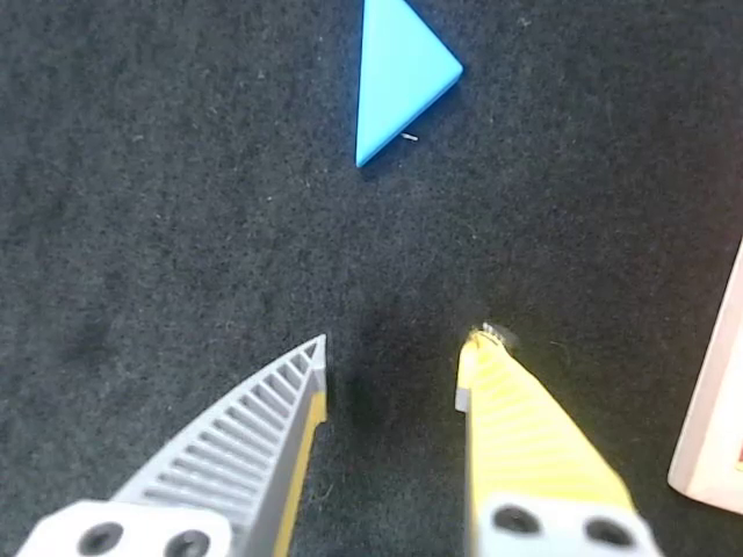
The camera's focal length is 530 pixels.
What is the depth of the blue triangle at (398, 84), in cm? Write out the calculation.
True size ≈ 2.3 cm
Endpoints: (359, 82), (451, 87)
Size in the image = √((451 - 359)² + (87 - 82)²) = 92 px
Depth = focal length × true size / size in the image = 530 × 2.3 / 92 = 13.2 cm
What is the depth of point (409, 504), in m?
0.140
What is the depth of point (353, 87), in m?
0.138
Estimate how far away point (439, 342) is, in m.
0.138
